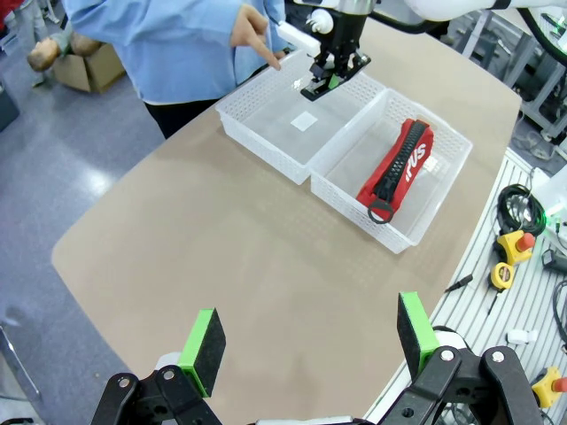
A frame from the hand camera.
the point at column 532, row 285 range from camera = 25.7 inches.
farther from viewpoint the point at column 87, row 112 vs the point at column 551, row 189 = The point at column 87, row 112.
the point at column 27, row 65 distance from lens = 87.2 inches.
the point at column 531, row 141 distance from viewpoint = 76.6 inches.
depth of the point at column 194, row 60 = 24.9 inches.
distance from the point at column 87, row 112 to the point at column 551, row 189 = 100.4 inches.
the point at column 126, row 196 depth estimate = 22.1 inches.
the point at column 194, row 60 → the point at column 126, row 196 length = 13.0 inches.
